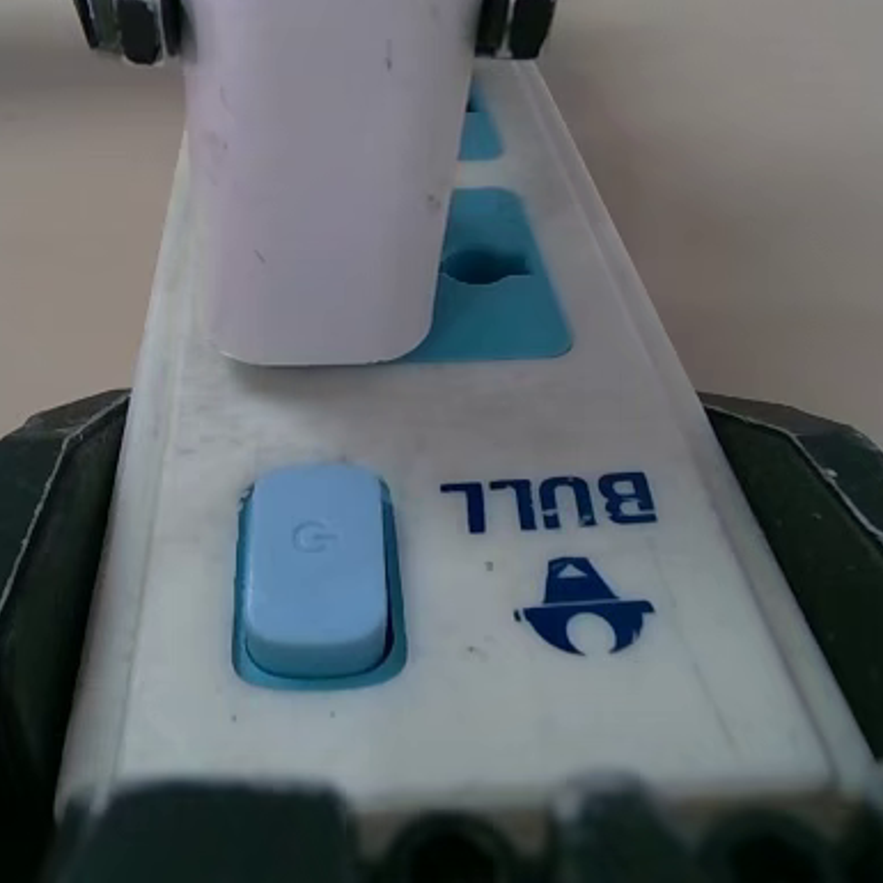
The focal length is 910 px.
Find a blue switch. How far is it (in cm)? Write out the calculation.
Pixel: (317, 569)
Endpoints: (314, 464), (314, 677)
Apparent span = 677 - 464 = 213 px
Physical span ≈ 1.7 cm
Depth = focal length · physical span / apparent span = 910 · 1.7 / 213 = 7.3 cm
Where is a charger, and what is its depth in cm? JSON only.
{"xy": [322, 58], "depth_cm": 7.1}
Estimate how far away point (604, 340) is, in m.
0.094
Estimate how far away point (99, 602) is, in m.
0.074
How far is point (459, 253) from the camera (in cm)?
10.6
